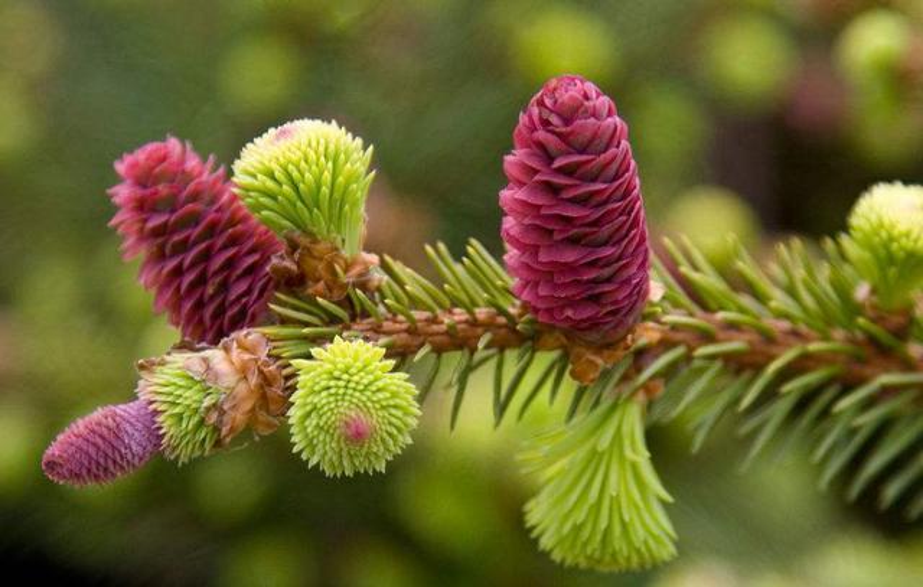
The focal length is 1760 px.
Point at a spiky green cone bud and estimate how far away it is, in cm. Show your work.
Position in the image: (600, 493)
Edge pixels: (586, 416), (615, 570)
Size in the image = sqrt((615 - 586)^2 + (570 - 416)^2) = 157 px
Actual size ≈ 2.8 cm
Distance = focal length * actual size / size in the image = 1760 * 2.8 / 157 = 31.4 cm
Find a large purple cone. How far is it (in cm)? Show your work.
Position in the image: (576, 214)
Edge pixels: (561, 78), (590, 338)
Size in the image = sqrt((590 - 561)^2 + (338 - 78)^2) = 262 px
Actual size ≈ 4.1 cm
Distance = focal length * actual size / size in the image = 1760 * 4.1 / 262 = 27.5 cm
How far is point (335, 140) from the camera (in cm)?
29.1
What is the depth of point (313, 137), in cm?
29.0
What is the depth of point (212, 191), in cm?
30.2
